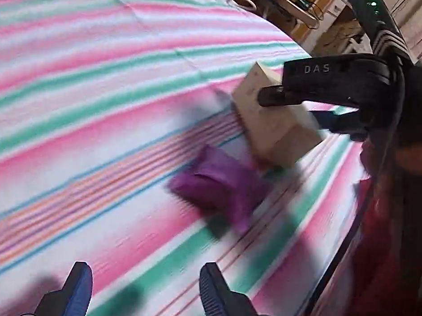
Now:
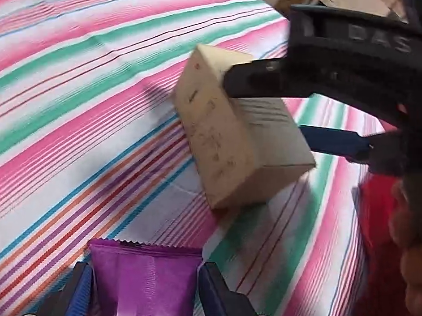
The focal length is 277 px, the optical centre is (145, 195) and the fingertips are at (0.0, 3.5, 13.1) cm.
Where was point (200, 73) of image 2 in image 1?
[257, 78]
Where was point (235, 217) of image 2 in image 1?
[271, 167]
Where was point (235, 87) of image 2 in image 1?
[263, 100]
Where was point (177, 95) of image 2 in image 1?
[237, 92]
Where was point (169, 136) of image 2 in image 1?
[229, 117]
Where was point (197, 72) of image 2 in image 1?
[255, 77]
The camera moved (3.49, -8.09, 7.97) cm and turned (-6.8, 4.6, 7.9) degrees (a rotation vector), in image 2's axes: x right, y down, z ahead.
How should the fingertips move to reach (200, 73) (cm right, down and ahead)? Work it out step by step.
Same point in image 1: (257, 78)
Lens distortion: too large to triangulate
Estimated depth ≈ 16.0 cm
Right of the camera ≈ 3.5 cm
Down from the camera ≈ -7.7 cm
From the fingertips = (right, down, depth) - fingertips = (3.5, -7.7, 16.0) - (0.0, 3.5, 13.1) = (3.5, -11.2, 2.9) cm
Between the fingers? no
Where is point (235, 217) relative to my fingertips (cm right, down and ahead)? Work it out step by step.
Same point in image 1: (271, 167)
Lens distortion: large, but it mostly cancels out here
Corrected for the turn = (271, 167) rotated by (6.8, -4.6, -7.9) degrees = (240, 119)
Parallax in y = 119 - 217 = -98 px
Pixels from centre = 119 - 195 = -76 px
Depth = (focal length * move down - pixels from centre * move ahead) / parallax = (277 * (-8.09) - (-76) * 7.97) / (-98) = (-2240.93 - (-605.72)) / (-98) = -1635.21 / (-98) = 16.7 cm
Right of the camera ≈ 5.6 cm
Down from the camera ≈ 1.4 cm
From the fingertips = (right, down, depth) - fingertips = (5.6, 1.4, 16.7) - (0.0, 3.5, 13.1) = (5.6, -2.1, 3.6) cm
Between the fingers? no
